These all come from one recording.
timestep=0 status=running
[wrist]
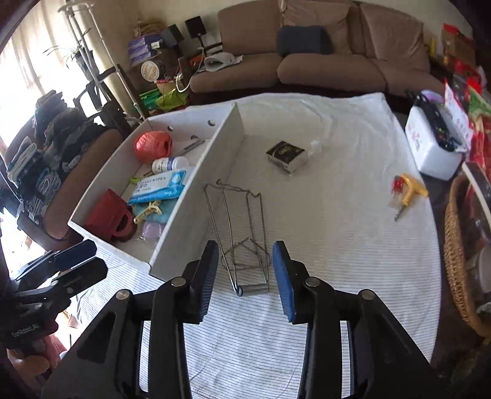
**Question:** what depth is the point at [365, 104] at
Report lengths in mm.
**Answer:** 459 millimeters

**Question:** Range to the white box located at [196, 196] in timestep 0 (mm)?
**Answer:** 293 millimeters

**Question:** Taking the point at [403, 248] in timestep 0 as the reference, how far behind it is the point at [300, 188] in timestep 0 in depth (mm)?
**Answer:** 127 millimeters

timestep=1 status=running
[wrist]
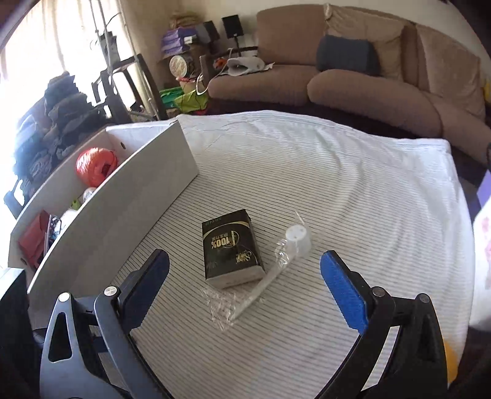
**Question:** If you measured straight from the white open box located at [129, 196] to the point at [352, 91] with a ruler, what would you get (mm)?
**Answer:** 821 millimeters

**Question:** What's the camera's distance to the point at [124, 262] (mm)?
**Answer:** 211 millimeters

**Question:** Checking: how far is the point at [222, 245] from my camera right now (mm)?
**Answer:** 171 millimeters

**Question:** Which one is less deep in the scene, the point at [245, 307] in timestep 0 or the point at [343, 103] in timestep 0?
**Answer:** The point at [245, 307] in timestep 0

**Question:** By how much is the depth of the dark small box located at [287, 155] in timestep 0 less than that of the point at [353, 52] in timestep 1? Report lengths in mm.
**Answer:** 314 millimeters

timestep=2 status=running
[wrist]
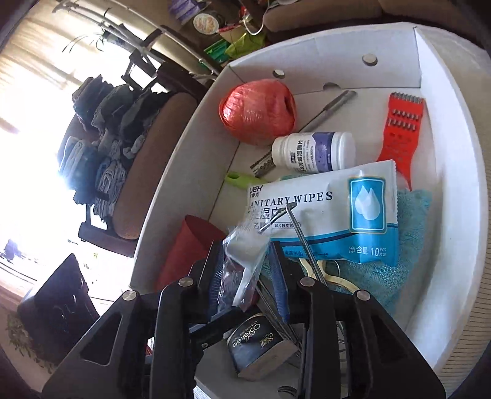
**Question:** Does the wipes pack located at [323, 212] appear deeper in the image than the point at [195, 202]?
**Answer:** No

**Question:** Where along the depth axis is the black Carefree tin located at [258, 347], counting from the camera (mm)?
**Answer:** 121 millimeters

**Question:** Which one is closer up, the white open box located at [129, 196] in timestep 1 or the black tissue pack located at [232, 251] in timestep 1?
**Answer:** The black tissue pack

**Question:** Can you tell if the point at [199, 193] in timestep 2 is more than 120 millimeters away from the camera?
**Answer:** Yes

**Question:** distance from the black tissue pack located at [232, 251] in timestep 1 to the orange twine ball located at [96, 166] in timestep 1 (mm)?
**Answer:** 341 millimeters

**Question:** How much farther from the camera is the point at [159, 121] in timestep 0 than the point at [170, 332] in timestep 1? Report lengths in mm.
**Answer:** 360 millimeters

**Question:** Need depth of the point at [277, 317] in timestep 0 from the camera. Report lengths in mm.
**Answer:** 223 millimeters

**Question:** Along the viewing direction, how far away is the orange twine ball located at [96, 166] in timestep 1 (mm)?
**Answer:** 301 millimeters

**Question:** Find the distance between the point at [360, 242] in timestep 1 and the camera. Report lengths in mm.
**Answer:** 173 millimeters

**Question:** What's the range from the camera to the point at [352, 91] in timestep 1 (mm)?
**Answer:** 589 millimeters

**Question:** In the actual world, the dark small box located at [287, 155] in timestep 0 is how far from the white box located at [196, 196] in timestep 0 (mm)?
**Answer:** 193 millimeters

